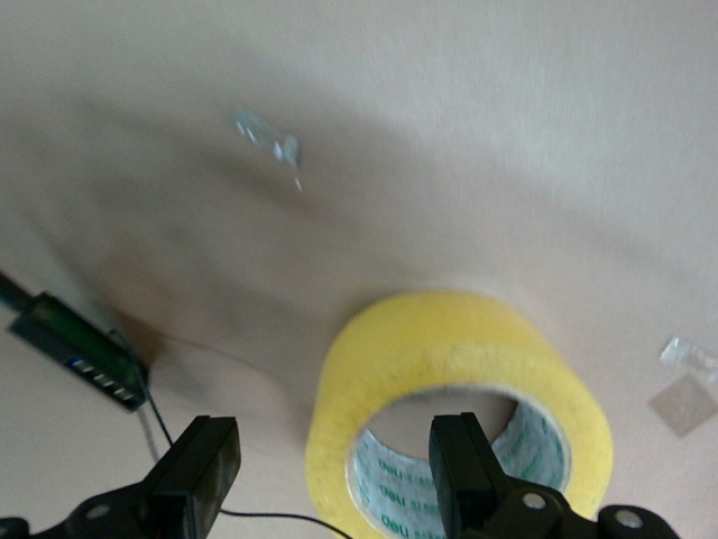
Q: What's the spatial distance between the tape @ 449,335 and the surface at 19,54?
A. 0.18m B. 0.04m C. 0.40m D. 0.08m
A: A
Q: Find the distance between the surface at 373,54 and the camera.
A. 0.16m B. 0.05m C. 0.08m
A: A
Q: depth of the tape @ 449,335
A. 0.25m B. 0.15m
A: B
